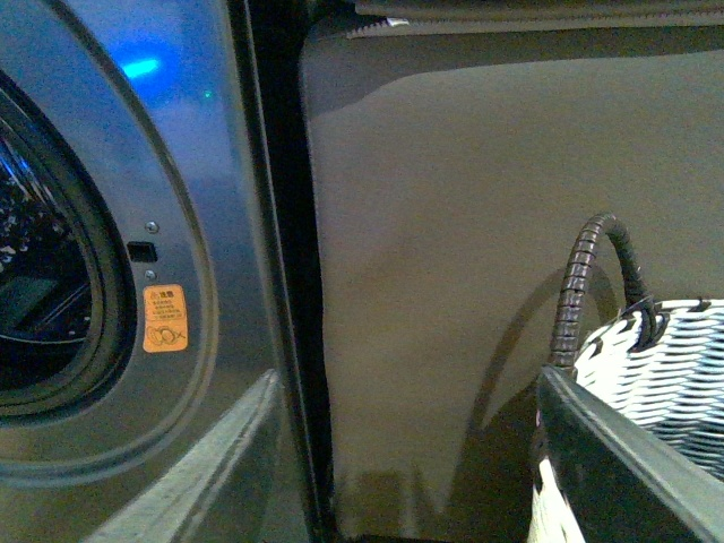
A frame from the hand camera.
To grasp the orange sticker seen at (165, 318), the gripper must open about 3.2 cm.
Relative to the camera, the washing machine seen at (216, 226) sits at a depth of 28.4 cm.
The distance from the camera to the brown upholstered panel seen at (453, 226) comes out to 28.5 cm.
